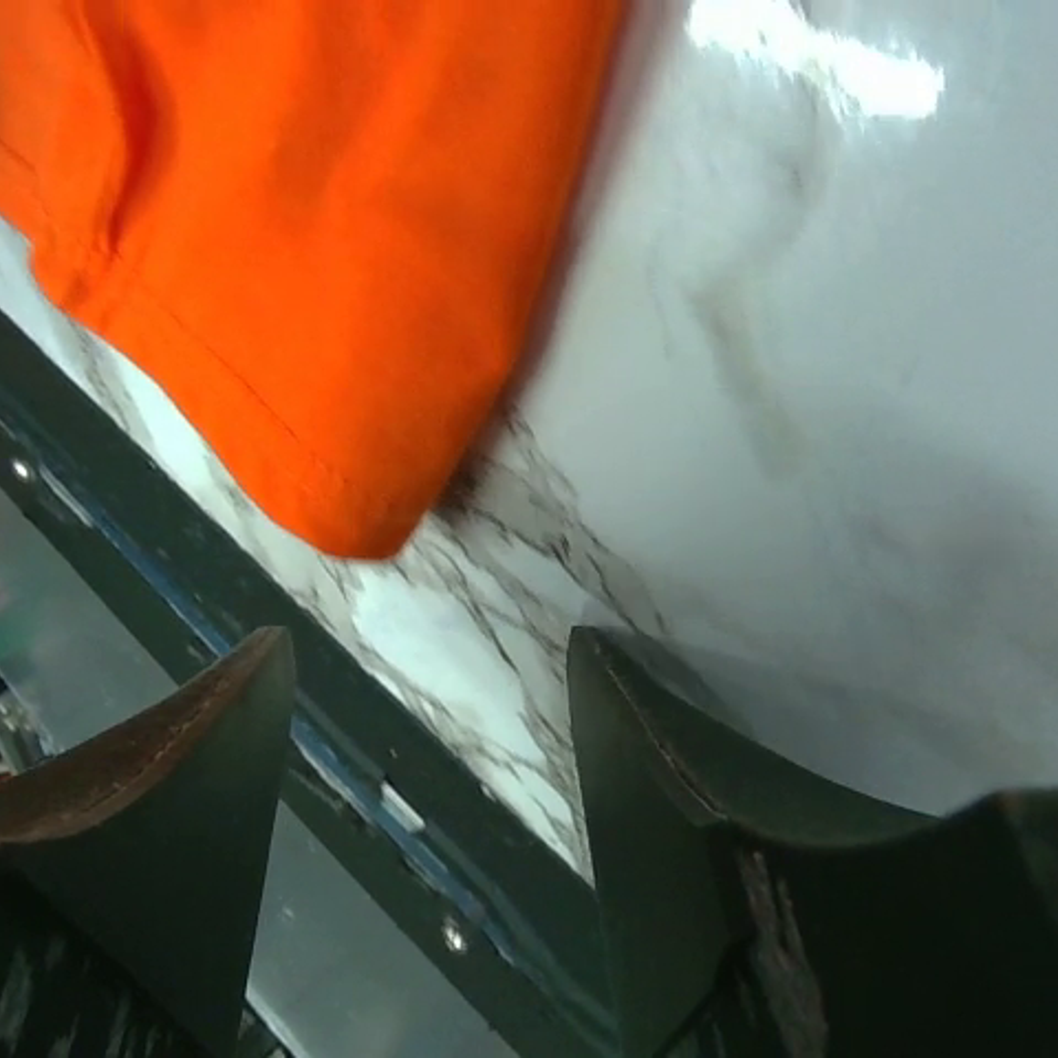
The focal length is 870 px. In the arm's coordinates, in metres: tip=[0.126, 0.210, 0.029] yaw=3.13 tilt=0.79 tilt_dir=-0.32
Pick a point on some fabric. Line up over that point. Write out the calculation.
Fabric: pixel (298, 203)
Where the gripper would land: (505, 592)
Gap right in the picture ≈ -0.030 m
Gap up in the picture ≈ 0.067 m
Picture right, in the arm's axes = (cos(yaw), sin(yaw)) = (cos(3.13), sin(3.13)) = (-1.000, 0.012)
Picture up, in the arm's axes = (-sin(yaw), cos(yaw)) = (-0.012, -1.000)
Move = gap right × picture right + gap up × picture up = -0.030 × (-1.000, 0.012) + 0.067 × (-0.012, -1.000) = (0.029, -0.067) m
New position = tip + move = (0.126, 0.210) + (0.029, -0.067) = (0.155, 0.143) m
Length of the move = √(0.029² + (-0.067)²) = 0.073 m
Lined up before the move (within 0.02 m)? 0.073 ≥ 0.02, so no
